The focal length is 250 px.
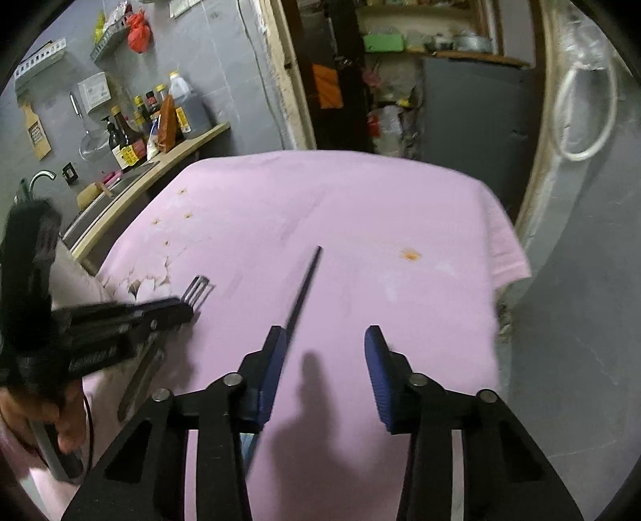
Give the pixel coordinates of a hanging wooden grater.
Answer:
(36, 132)

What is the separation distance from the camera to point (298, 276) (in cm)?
18.4

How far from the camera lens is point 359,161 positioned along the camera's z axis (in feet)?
0.873

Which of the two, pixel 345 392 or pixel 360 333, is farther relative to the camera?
pixel 360 333

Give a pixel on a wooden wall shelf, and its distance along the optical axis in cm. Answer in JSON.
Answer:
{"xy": [176, 154], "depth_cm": 53.0}

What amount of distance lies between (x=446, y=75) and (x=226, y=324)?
94.1 cm

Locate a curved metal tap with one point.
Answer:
[48, 174]

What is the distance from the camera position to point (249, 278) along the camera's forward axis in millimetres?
191

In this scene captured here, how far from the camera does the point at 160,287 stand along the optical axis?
0.206m

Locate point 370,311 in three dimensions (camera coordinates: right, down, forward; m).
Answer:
(0.031, 0.026, 0.155)

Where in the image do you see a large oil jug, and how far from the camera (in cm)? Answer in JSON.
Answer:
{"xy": [188, 106], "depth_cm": 52.9}

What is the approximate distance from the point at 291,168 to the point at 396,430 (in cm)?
28.4

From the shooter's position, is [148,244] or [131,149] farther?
[131,149]

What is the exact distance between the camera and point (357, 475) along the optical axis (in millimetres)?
91

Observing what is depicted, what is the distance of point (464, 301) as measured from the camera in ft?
0.473

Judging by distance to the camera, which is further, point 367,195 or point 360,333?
point 367,195

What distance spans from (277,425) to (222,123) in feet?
2.695

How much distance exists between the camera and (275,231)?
0.221 meters

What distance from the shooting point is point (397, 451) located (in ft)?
0.314

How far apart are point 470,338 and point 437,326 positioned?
0.076 feet

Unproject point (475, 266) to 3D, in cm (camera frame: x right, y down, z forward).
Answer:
(11.5, -0.3, 16.0)
